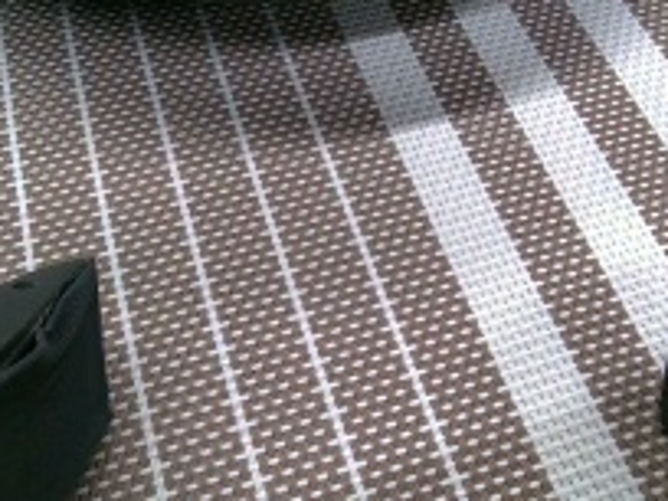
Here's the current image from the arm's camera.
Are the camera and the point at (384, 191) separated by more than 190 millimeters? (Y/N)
N
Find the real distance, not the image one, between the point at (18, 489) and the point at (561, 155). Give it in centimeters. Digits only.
9.8
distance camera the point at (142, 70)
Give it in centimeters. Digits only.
13.1
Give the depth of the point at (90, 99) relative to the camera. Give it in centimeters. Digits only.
12.8
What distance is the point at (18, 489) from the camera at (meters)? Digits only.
0.067
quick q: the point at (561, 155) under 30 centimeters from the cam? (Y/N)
Y
